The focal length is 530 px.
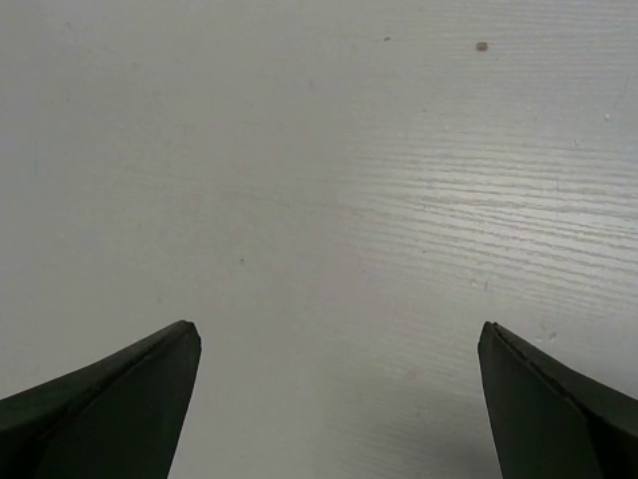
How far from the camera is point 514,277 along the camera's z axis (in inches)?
10.21

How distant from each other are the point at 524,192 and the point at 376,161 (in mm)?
84

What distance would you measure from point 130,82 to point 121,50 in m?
0.028

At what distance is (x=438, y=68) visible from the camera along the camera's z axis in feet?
0.957

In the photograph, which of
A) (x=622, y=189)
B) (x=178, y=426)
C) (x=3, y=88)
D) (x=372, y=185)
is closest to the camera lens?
(x=178, y=426)

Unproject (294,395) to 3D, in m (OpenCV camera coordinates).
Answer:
(-0.014, 0.092, 0.306)

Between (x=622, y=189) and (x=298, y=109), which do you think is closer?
(x=622, y=189)

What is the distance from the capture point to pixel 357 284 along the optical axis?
0.974 feet

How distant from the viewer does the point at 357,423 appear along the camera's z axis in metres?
0.287

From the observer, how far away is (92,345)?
0.383 metres

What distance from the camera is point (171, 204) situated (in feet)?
1.196

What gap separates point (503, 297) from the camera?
0.261 m

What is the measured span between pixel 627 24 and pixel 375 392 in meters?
0.227

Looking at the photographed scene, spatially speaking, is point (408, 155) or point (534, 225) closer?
point (534, 225)

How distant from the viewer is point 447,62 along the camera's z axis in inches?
11.41

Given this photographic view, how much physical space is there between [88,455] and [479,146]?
0.785ft

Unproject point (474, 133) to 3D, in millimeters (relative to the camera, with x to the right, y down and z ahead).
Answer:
(83, -57, 278)
